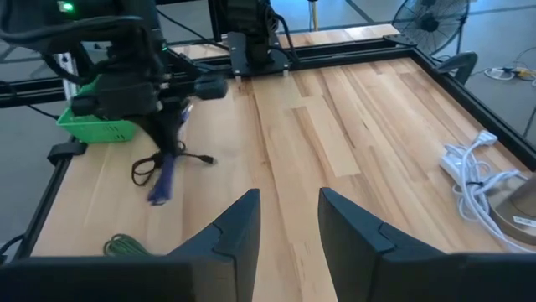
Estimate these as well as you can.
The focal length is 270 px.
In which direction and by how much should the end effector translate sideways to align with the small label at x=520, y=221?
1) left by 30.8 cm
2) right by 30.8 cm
2
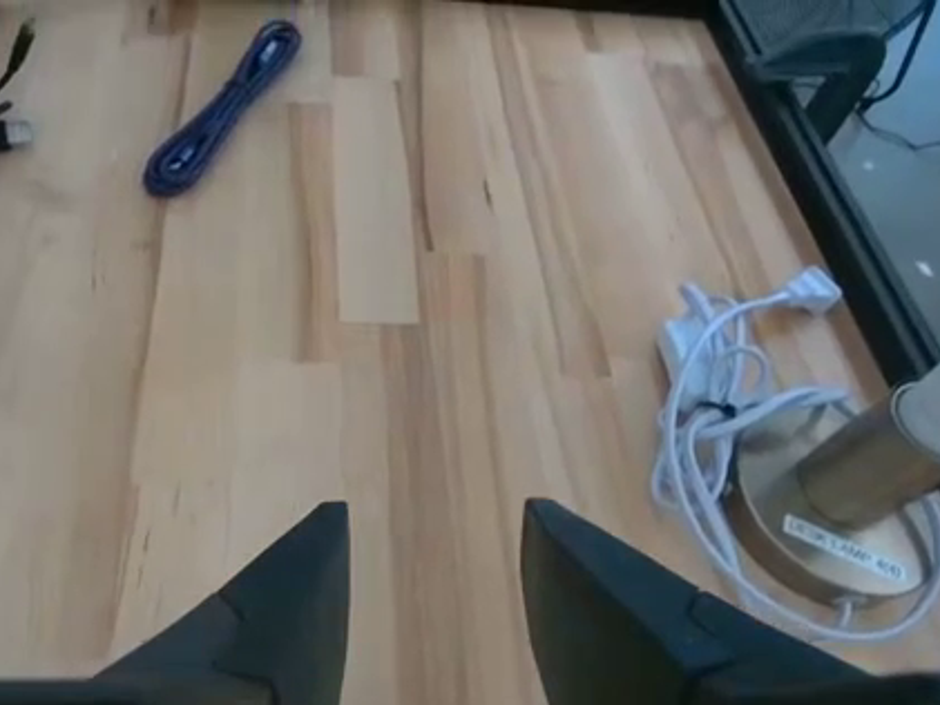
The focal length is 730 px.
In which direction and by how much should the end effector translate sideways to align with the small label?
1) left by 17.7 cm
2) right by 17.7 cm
2
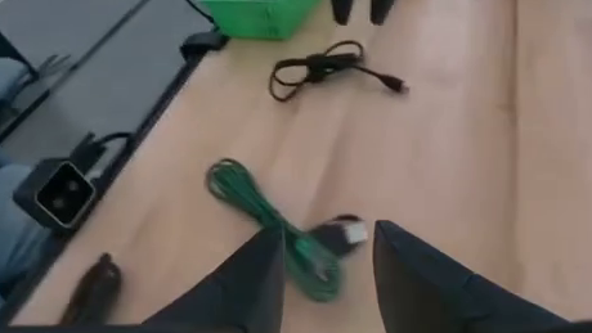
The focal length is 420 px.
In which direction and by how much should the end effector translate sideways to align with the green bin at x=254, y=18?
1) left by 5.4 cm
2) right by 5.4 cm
1
